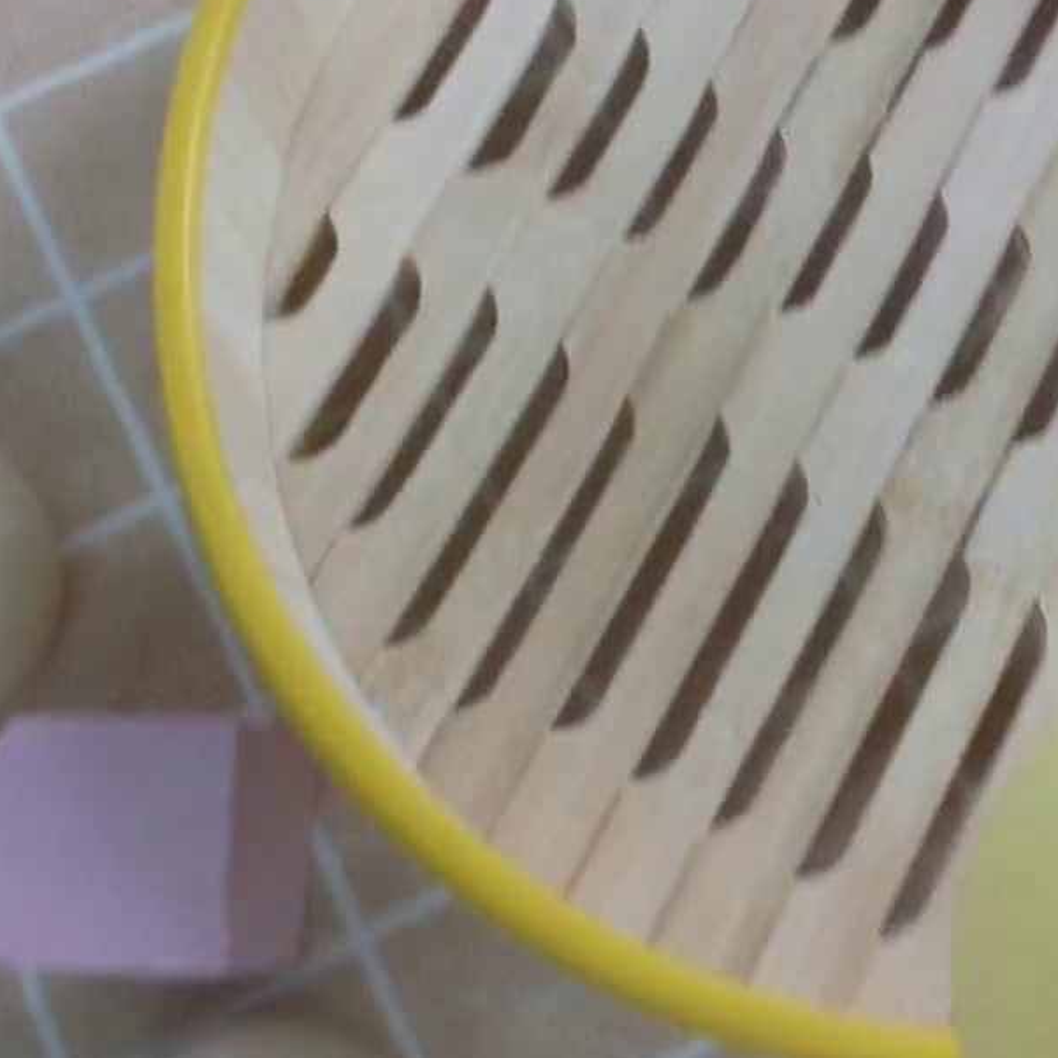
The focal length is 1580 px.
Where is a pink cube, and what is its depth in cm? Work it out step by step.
Position in the image: (152, 807)
Edges: (137, 978), (154, 716)
Size in pixels = √((154 - 137)² + (978 - 716)²) = 263 px
True size ≈ 3.5 cm
Depth = focal length × true size / size in pixels = 1580 × 3.5 / 263 = 21.0 cm
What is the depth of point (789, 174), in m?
0.26
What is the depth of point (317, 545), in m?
0.24
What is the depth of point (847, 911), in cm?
22.6
